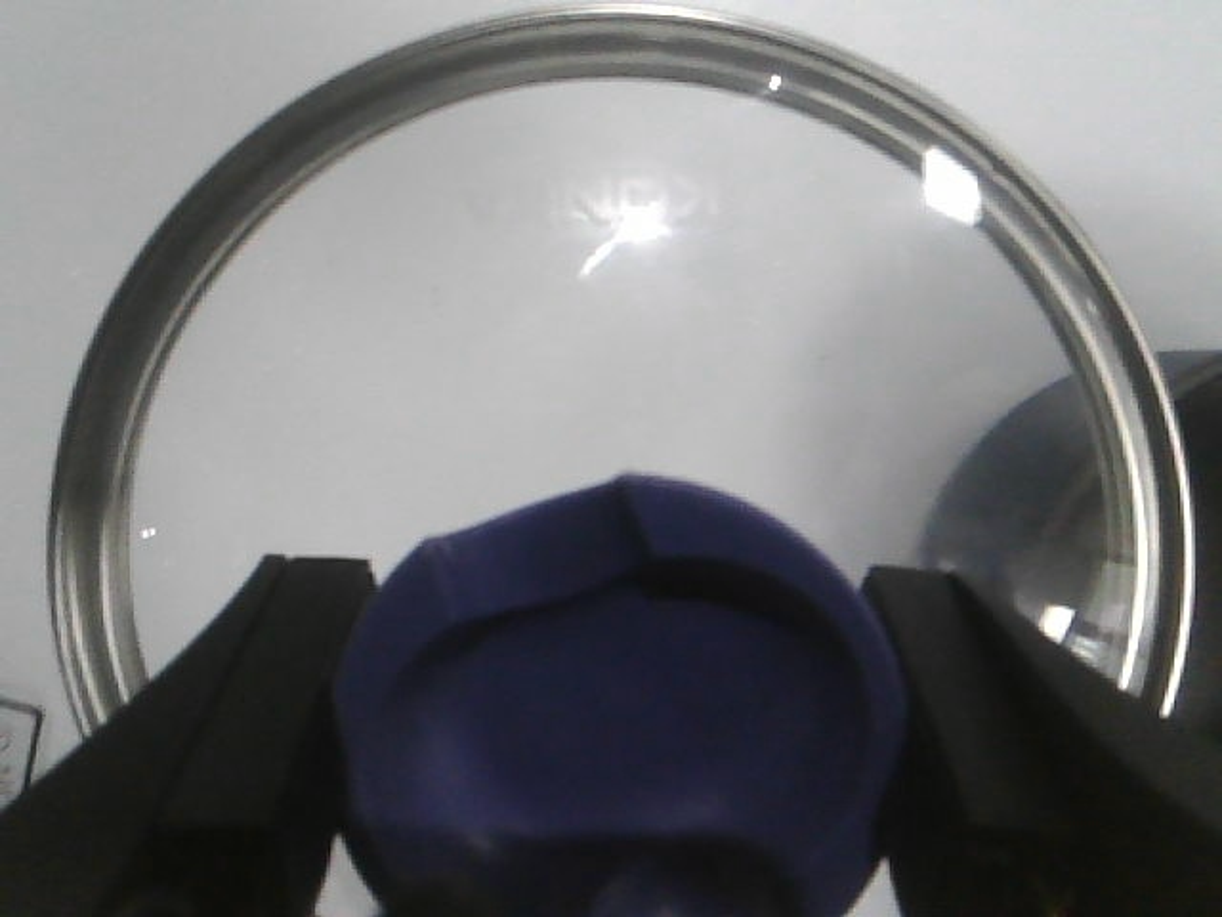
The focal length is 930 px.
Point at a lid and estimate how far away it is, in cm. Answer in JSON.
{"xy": [548, 253], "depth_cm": 30.1}
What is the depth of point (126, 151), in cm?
30.2
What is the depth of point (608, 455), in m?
0.304
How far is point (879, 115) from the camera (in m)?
0.158
